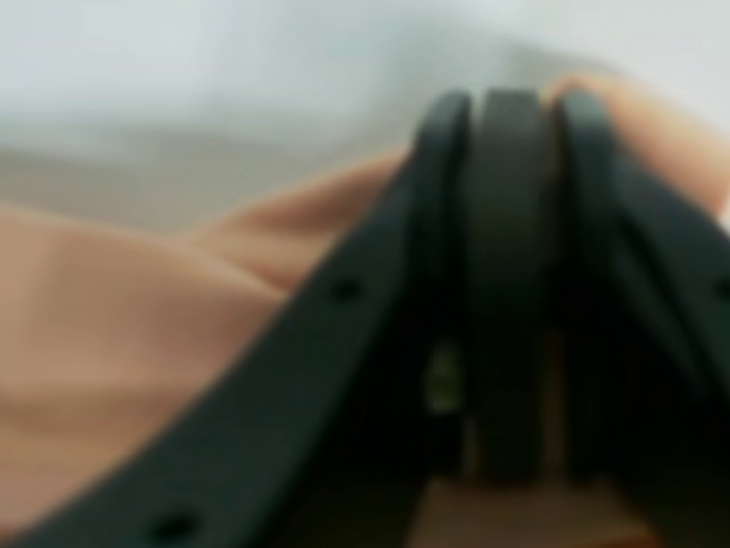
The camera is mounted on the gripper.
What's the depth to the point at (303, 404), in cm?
The depth is 7.3 cm.

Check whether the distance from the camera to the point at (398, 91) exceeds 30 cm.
no

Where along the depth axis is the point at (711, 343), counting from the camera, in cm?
It's about 7.2 cm away.

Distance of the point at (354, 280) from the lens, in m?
0.087 m.

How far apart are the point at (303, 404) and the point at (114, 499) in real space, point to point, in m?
Around 0.014 m, point to point.

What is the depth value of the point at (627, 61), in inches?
About 5.1 in from the camera.

